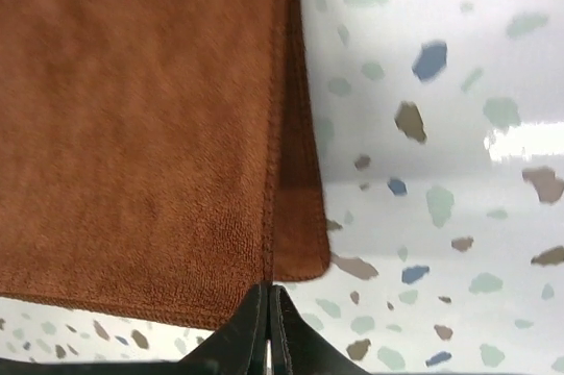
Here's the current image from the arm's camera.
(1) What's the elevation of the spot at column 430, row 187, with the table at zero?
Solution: Roughly 0.0 centimetres.
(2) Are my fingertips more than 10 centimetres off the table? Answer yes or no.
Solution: No.
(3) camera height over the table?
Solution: Roughly 19.6 centimetres.
